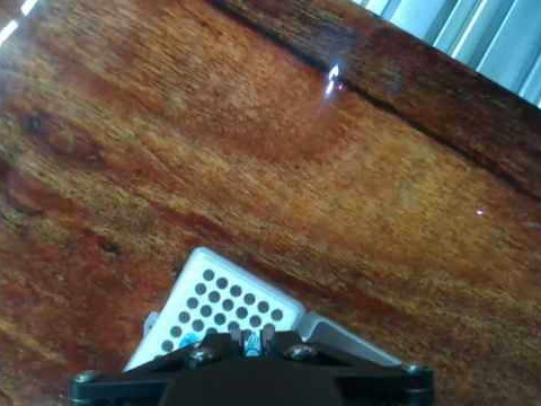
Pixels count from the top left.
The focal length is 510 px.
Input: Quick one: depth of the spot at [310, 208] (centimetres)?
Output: 40.3 cm.
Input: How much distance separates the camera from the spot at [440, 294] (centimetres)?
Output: 40.1 cm.
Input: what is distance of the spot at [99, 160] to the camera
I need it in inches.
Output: 15.8 in.
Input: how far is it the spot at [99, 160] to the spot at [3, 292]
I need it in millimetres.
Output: 124 mm.
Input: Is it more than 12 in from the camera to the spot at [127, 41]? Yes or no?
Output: Yes.
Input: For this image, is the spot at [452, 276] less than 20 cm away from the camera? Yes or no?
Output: No.
